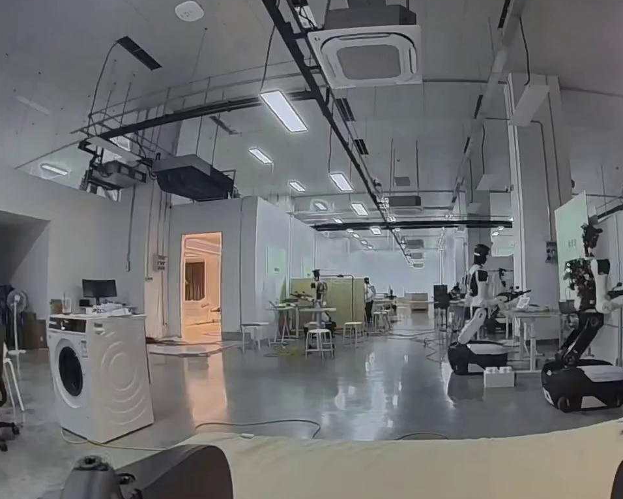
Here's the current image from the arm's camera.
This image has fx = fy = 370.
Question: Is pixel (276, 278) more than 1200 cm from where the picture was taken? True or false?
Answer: False

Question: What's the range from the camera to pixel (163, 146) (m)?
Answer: 7.585 m

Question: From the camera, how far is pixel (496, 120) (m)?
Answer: 6.587 m

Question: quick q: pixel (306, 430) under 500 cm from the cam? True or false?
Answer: True

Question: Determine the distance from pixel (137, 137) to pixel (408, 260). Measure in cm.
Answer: 639.4 cm

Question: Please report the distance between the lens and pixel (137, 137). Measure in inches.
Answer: 289.1 in

